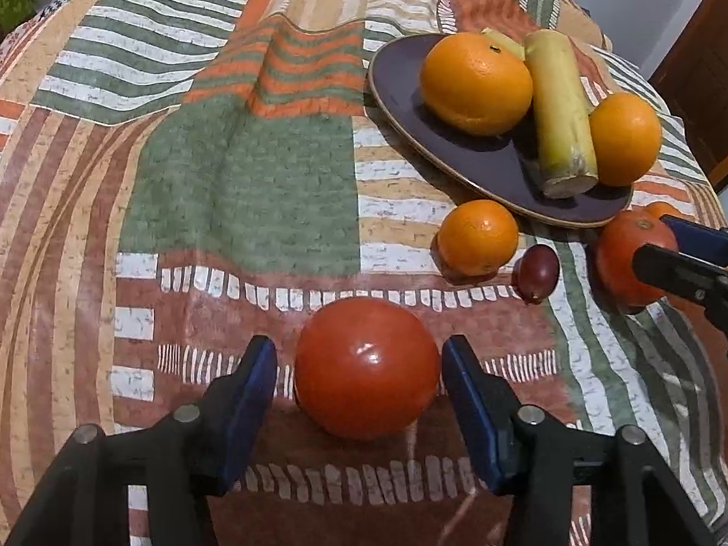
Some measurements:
The breadth of the red tomato is about 44 mm.
Along the camera's viewing axis, the striped cloth is 160 mm out.
In camera coordinates, the red tomato has a depth of 95 mm.
